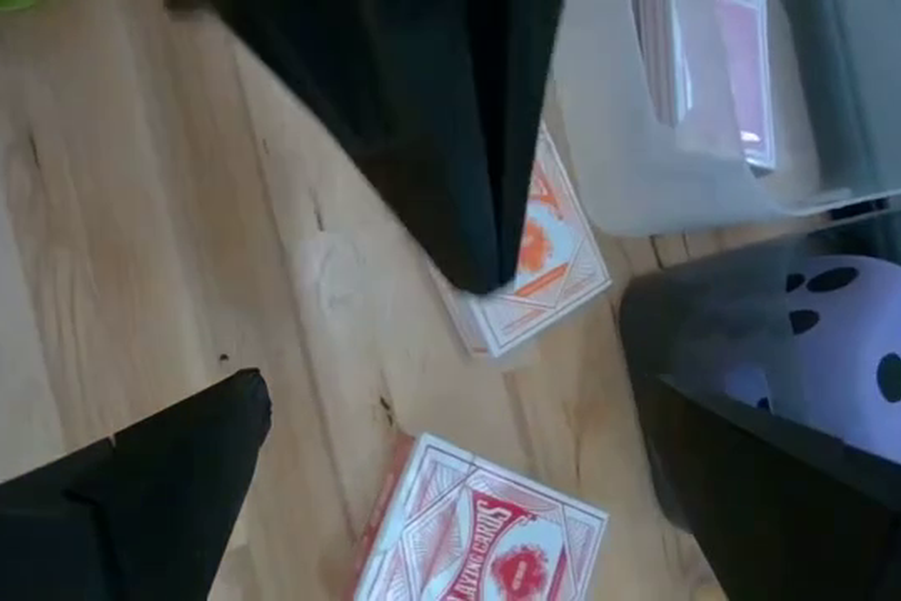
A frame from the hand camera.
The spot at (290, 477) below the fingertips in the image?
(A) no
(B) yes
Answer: B
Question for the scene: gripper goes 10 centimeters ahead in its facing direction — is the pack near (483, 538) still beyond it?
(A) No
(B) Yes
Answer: A
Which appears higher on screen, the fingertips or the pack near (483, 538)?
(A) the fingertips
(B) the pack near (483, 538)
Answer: A
